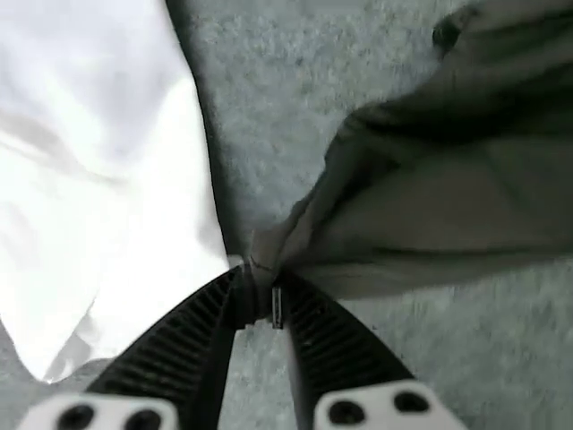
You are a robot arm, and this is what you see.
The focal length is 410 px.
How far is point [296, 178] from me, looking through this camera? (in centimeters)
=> 20.2 cm
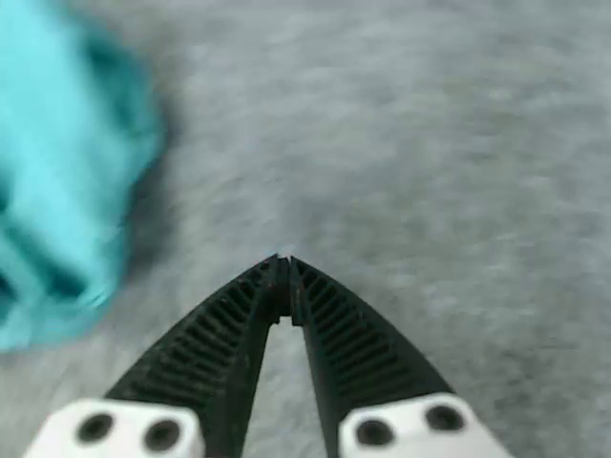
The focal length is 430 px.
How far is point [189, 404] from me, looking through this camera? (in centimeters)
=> 8.1 cm
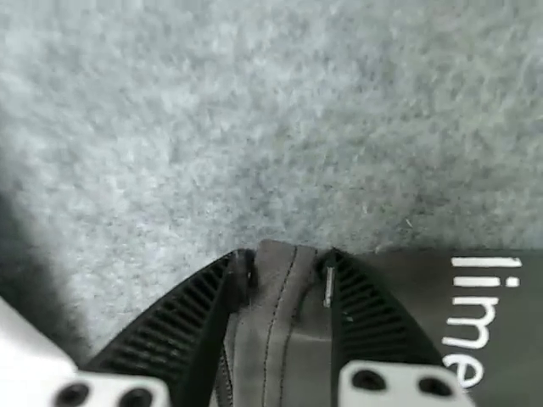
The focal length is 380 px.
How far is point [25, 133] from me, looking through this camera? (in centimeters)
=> 10.1 cm
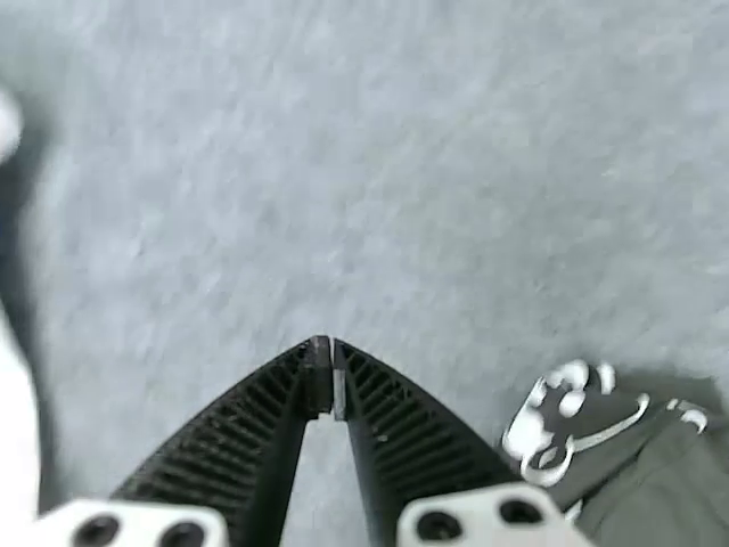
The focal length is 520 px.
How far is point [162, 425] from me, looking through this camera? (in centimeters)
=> 24.2 cm
